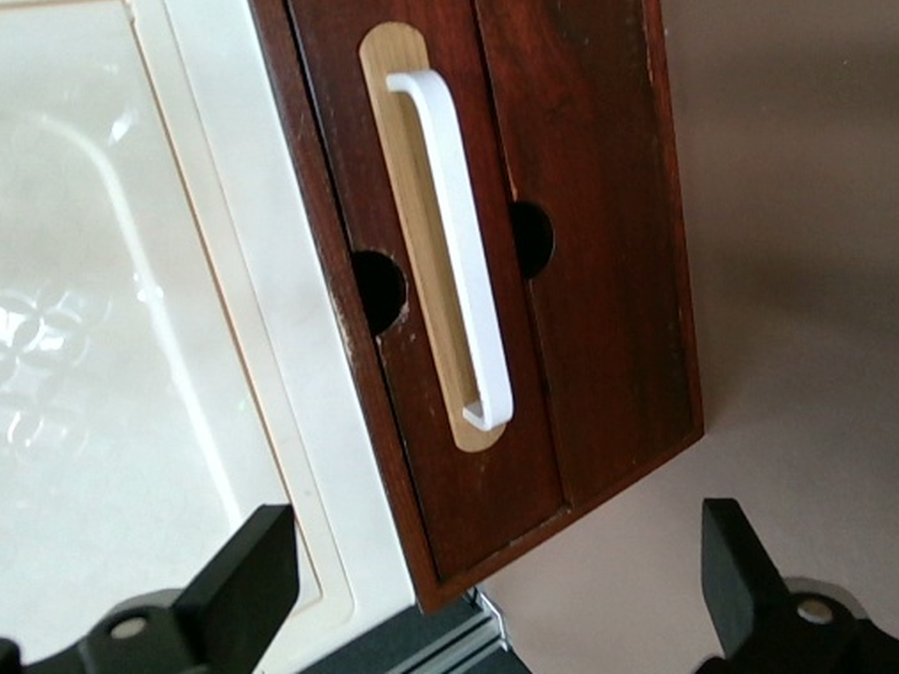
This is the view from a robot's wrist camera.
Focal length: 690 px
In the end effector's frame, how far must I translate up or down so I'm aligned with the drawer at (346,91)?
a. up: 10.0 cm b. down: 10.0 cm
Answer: a
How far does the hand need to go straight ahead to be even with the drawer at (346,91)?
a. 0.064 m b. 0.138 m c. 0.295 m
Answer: b
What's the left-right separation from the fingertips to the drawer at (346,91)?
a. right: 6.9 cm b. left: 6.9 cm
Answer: b
